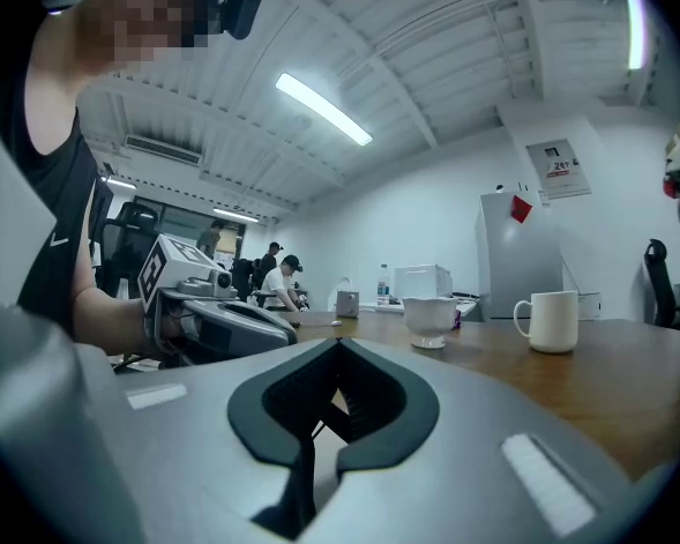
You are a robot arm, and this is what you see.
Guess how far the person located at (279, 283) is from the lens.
1925 millimeters.
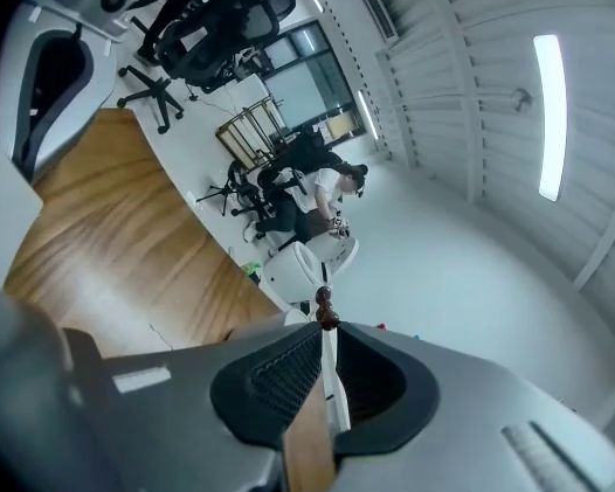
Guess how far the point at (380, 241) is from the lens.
2278 millimeters.
